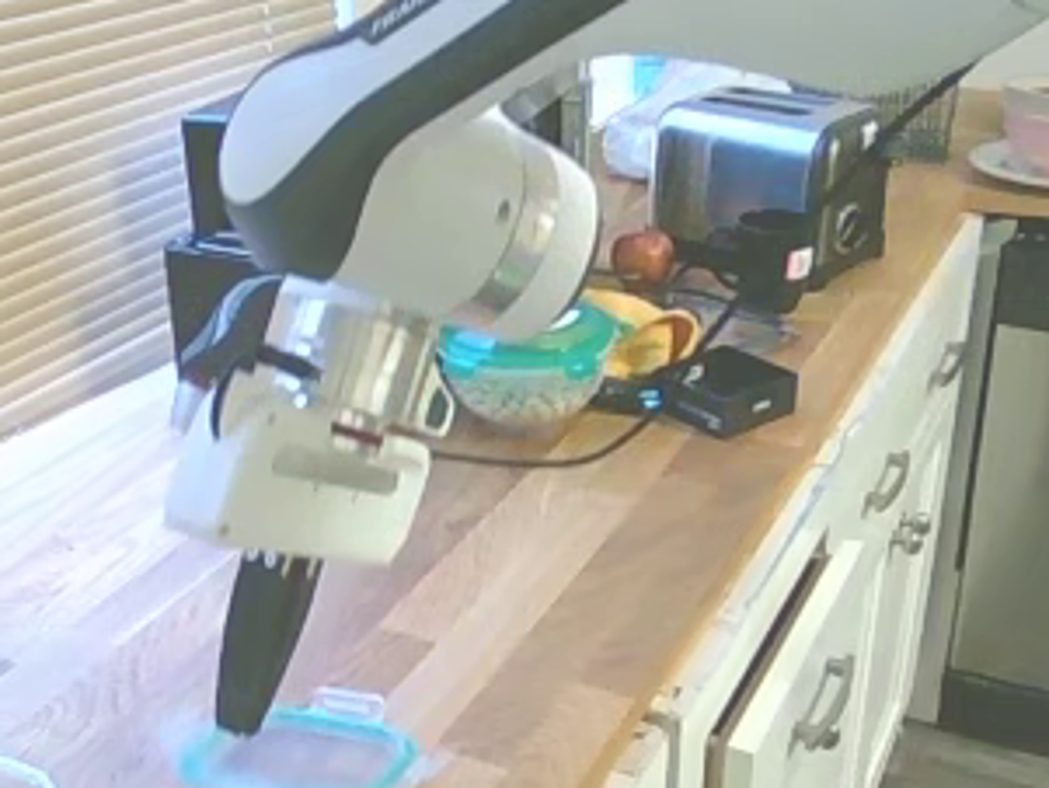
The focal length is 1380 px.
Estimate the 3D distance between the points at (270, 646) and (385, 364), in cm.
15.8
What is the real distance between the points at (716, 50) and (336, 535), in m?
0.34
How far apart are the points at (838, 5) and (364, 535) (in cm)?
39.3
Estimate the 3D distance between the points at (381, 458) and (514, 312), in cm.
15.6
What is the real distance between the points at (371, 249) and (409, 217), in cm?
2.1
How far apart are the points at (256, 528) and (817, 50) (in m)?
0.33
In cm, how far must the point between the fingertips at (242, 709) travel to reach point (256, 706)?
1.3
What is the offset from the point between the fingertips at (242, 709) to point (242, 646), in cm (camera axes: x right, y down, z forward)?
0.1, -3.5, -1.3
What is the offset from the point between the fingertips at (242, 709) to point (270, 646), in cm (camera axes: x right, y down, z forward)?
1.6, -3.5, -1.4
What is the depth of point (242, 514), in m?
0.64
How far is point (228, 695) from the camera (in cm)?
72.1
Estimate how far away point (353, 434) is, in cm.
69.5
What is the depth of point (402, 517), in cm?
78.8
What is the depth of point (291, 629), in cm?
72.8
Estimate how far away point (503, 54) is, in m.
0.49
